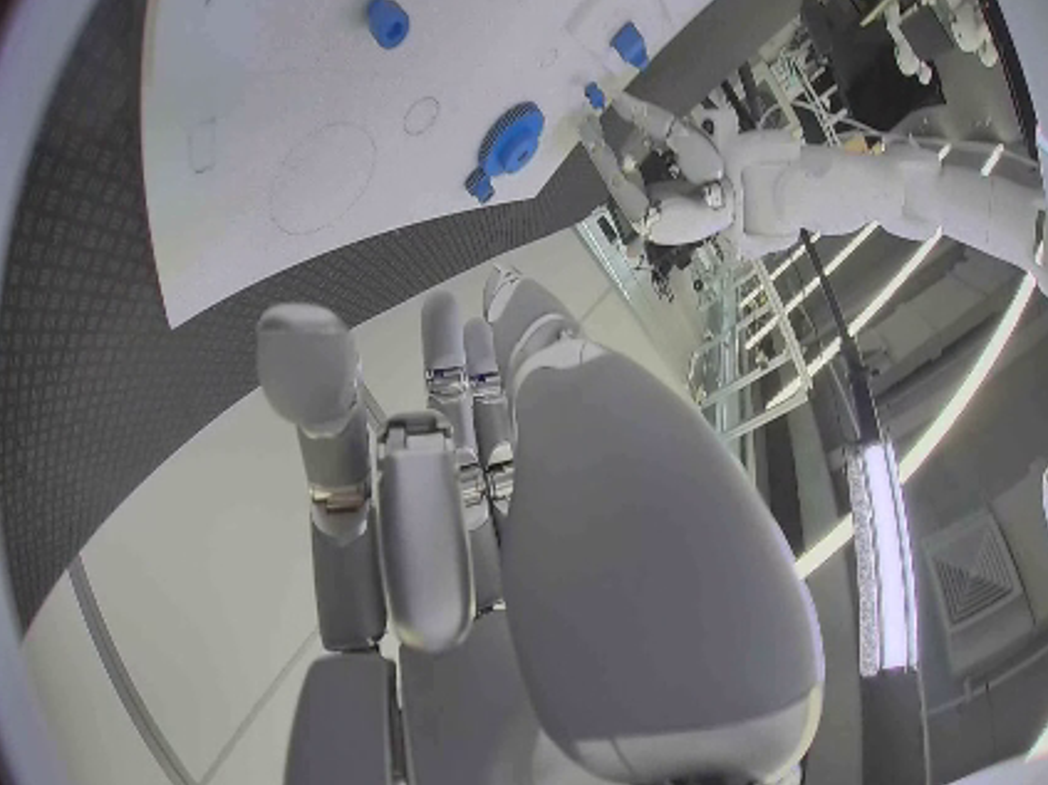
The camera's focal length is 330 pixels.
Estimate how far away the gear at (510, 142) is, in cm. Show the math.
Actual span ≈ 5.3 cm
Edge pixels: (484, 169), (538, 115)
Apparent span = √((538 − 484)² + (169 − 115)²) = 76 px
Distance = focal length × actual span ÷ apparent span = 330 × 5.3 ÷ 76 = 23.0 cm
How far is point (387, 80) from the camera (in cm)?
11.7
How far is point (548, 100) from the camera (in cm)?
22.6
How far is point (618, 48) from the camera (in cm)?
19.3
